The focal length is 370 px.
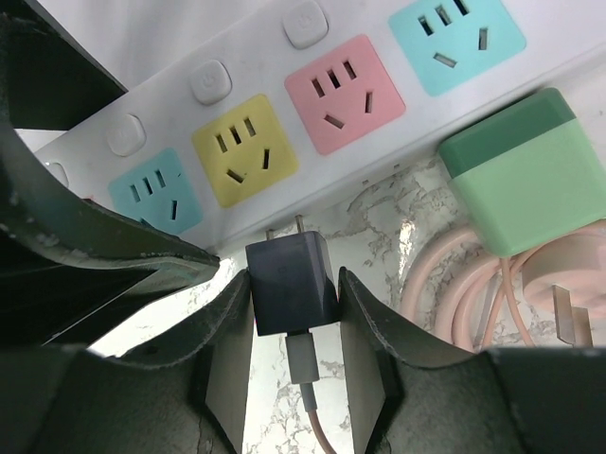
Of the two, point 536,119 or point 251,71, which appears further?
point 251,71

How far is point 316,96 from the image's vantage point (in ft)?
0.436

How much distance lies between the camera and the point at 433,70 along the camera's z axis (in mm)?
125

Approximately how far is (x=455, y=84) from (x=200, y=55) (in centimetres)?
9.6

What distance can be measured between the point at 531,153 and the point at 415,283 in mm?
75

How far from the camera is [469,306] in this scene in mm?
162

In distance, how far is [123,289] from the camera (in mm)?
112

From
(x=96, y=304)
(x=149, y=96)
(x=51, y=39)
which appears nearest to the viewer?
(x=96, y=304)

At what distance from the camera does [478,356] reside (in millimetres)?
39

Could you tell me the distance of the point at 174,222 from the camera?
0.469 feet

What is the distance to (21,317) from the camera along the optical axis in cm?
9.3

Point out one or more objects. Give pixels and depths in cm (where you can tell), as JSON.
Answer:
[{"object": "mint green charger block", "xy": [516, 165], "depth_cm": 11.6}, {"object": "coiled pink cable", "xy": [454, 294]}, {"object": "long white plastic socket", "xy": [266, 71], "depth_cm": 13.8}]

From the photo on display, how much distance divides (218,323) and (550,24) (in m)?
0.138

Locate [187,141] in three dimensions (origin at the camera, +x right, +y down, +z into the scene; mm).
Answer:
(-44, -34, 143)

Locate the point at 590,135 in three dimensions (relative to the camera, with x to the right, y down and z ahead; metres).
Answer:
(0.121, -0.039, 0.153)

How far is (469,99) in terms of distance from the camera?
0.122 metres

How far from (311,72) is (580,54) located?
0.285ft

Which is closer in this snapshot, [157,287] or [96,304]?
[96,304]
